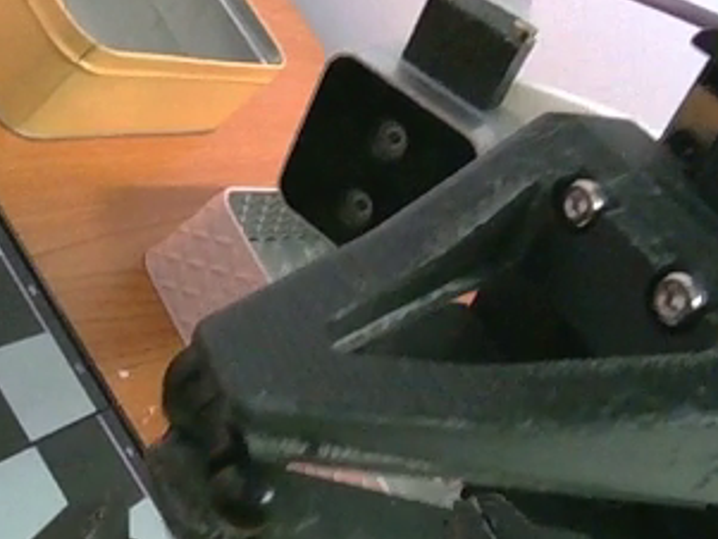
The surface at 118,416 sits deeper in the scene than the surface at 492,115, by 12.2 centimetres.
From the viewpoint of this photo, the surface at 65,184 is 39.1 centimetres away.
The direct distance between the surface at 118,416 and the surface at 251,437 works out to 22.8 centimetres.
